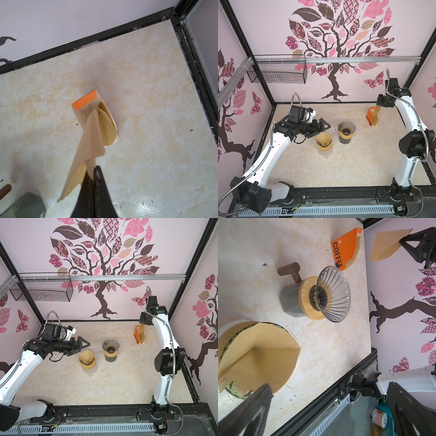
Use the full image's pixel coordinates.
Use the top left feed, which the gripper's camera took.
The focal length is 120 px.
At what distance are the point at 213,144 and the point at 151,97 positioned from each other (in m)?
0.172

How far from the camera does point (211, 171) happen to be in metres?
0.328

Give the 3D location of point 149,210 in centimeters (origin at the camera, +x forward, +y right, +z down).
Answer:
(32.0, 9.2, 22.7)

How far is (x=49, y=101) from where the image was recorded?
0.336m

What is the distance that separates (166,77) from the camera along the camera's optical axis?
1.131ft

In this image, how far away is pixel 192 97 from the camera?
13.42 inches

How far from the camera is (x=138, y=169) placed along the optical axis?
1.072 feet

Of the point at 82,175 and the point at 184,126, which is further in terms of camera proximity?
the point at 184,126

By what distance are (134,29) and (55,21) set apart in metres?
0.224

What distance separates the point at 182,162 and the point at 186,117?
10.3 cm

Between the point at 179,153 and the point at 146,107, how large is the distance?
129 mm

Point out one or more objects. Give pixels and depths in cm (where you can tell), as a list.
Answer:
- brown paper coffee filter [90, 143]
- orange filter box [86, 99]: 22.6 cm

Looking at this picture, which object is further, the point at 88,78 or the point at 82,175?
the point at 88,78

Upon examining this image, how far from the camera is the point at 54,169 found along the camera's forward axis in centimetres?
32.2

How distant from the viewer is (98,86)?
34.1 centimetres

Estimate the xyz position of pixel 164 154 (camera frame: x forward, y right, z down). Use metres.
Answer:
(0.330, 0.134, 0.105)

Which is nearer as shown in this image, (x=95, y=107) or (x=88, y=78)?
(x=95, y=107)

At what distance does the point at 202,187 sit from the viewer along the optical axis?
326 millimetres
